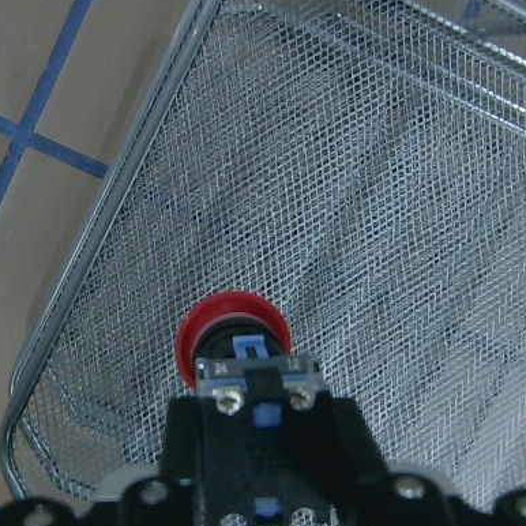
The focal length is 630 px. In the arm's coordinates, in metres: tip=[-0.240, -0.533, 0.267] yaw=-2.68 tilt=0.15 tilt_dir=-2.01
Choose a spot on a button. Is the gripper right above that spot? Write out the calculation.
Button: pixel (229, 325)
Going straight down, the gripper lands at: (261, 436)
Offset right in the picture ≈ -0.002 m
Offset up in the picture ≈ 0.019 m
Picture right, in the arm's axes = (cos(yaw), sin(yaw)) = (cos(-2.68), sin(-2.68)) = (-0.895, -0.445)
Picture up, in the arm's axes = (-sin(yaw), cos(yaw)) = (0.445, -0.895)
Move = offset right · picture right + offset up · picture up = -0.002 · (-0.895, -0.445) + 0.019 · (0.445, -0.895) = (0.010, -0.016) m
New position = tip + move = (-0.240, -0.533) + (0.010, -0.016) = (-0.230, -0.549) m
Distance to move = √(0.010² + (-0.016)²) = 0.019 m
Lined up (within 0.02 m)? 0.019 < 0.02, so yes
